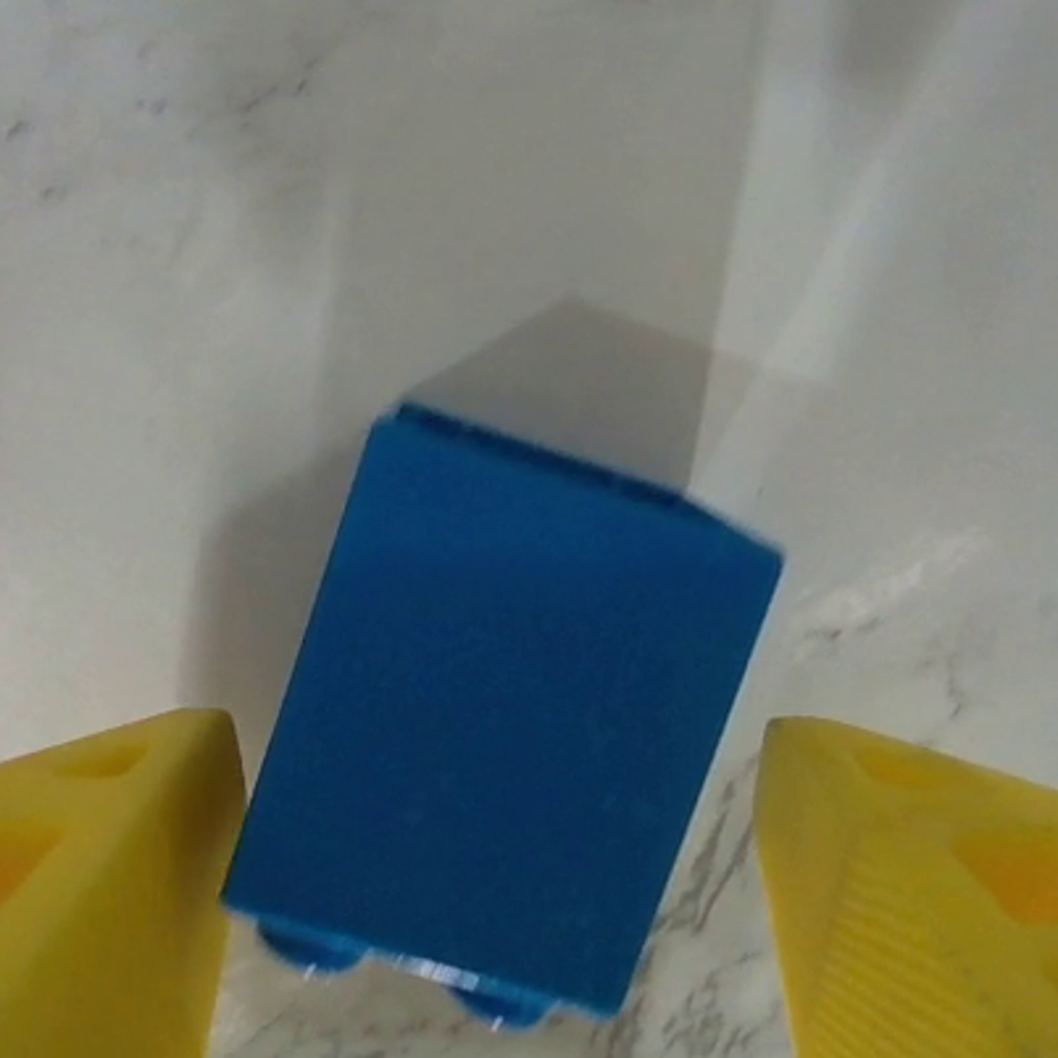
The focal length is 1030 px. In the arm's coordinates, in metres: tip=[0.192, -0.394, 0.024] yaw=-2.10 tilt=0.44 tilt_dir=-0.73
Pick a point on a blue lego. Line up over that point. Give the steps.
Blue lego: pixel (509, 688)
Spot straight below the gripper: (501, 766)
Gap right in the image ≈ -0.001 m
Gap up in the image ≈ 0.014 m
Image right, in the arm's axes = (cos(yaw), sin(yaw)) = (cos(-2.10), sin(-2.10)) = (-0.505, -0.863)
Image up, in the arm's axes = (-sin(yaw), cos(yaw)) = (0.863, -0.505)
Move = gap right · image right + gap up · image up = -0.001 · (-0.505, -0.863) + 0.014 · (0.863, -0.505) = (0.013, -0.006) m
Target = tip + move = (0.192, -0.394) + (0.013, -0.006) = (0.205, -0.400) m
Length of the move = √(0.013² + (-0.006)²) = 0.014 m
Lined up already (within 0.02 m)? 0.014 < 0.02, so yes
